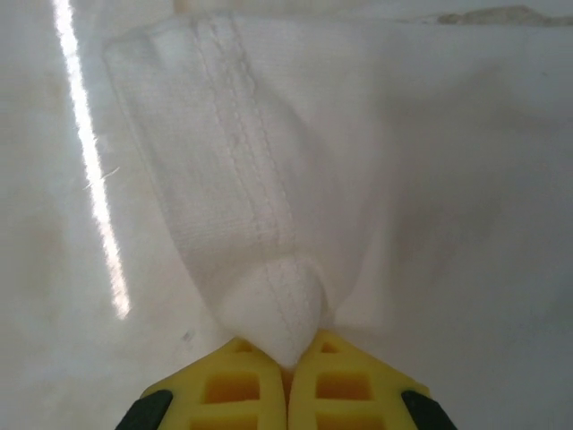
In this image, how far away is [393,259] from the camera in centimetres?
9.6

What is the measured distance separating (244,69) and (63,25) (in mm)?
45

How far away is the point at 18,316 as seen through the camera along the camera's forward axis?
94mm

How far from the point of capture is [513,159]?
94mm

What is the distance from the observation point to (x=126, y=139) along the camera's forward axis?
85 millimetres

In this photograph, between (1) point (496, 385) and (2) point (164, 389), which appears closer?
(2) point (164, 389)

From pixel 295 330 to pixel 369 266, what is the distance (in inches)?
1.24

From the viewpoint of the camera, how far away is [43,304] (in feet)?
0.307

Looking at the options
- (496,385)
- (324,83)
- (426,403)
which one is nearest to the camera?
(426,403)

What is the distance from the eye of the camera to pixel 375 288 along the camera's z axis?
0.314ft

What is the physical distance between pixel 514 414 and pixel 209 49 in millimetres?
138

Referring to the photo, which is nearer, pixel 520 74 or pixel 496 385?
pixel 520 74

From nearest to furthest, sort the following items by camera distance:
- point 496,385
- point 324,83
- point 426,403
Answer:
1. point 426,403
2. point 324,83
3. point 496,385

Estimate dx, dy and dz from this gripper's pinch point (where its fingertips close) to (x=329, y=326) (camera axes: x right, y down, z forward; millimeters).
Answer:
(11, -6, 4)

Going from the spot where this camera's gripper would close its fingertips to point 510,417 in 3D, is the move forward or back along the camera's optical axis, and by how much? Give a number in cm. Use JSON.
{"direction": "forward", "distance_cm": 2.0}

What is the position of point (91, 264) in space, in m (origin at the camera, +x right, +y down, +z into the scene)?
(-0.051, 0.012, 0.092)

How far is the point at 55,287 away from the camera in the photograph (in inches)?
3.65

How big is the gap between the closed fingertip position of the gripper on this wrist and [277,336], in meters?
0.024

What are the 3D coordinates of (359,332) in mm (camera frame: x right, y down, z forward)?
(20, 32, 99)

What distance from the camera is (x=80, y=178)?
0.283 ft

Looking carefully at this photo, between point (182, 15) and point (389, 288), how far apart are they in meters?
0.084

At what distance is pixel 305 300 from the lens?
0.241 feet

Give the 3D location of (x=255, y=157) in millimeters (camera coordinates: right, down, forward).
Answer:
(-6, -12, 68)

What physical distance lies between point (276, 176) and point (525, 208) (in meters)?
0.074

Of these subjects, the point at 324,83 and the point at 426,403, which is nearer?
the point at 426,403

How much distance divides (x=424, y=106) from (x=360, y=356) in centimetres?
6.2

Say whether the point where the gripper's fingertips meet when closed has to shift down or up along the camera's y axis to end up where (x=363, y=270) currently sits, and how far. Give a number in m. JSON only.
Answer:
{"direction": "up", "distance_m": 0.022}
